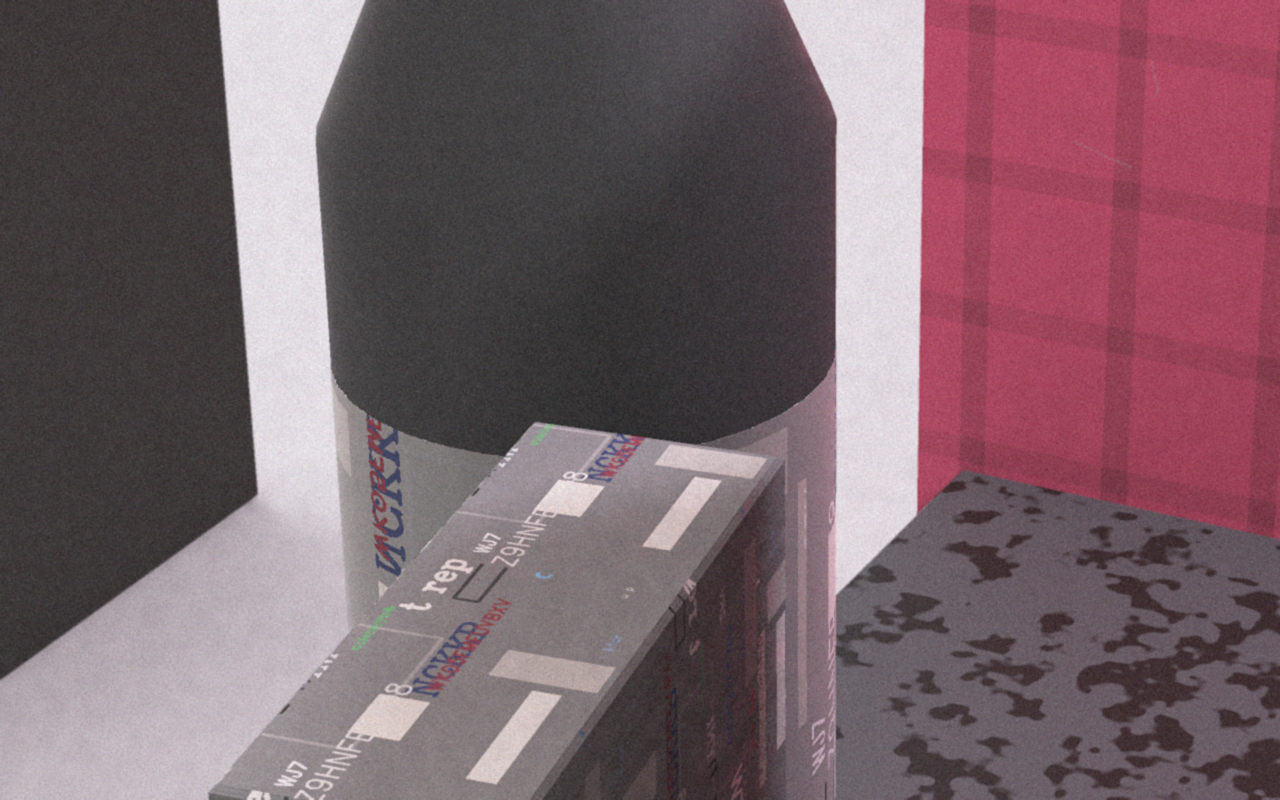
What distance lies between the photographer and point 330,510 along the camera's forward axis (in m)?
2.566

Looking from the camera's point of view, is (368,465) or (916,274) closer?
(368,465)

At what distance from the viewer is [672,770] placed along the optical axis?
399 millimetres

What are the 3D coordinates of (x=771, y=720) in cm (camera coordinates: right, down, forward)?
(1.7, 4.2, 43.7)

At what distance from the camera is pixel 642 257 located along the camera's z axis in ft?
1.508

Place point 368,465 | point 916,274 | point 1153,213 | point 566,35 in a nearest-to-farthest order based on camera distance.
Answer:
point 566,35
point 368,465
point 1153,213
point 916,274

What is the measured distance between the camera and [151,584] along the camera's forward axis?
8.091ft

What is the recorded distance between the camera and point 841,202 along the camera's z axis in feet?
10.159

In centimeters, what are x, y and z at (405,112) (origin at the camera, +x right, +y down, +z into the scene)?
(-3.2, -4.0, 46.4)

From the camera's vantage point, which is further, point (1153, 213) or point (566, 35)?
point (1153, 213)

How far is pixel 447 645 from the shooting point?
38.5 centimetres

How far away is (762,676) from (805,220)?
0.076m

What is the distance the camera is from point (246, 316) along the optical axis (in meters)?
2.895

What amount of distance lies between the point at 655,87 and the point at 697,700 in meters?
0.095

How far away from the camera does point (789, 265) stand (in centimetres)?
47.5

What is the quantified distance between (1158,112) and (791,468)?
27.1 centimetres

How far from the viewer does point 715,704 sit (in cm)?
41.2

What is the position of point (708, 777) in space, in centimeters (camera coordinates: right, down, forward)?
(0.8, 4.6, 41.4)

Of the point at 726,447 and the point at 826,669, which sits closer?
the point at 726,447

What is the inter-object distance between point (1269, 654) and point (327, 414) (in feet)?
6.693

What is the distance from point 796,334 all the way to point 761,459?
5.8cm

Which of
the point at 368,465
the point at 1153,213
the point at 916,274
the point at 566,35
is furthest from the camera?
the point at 916,274

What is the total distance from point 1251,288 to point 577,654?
0.388m
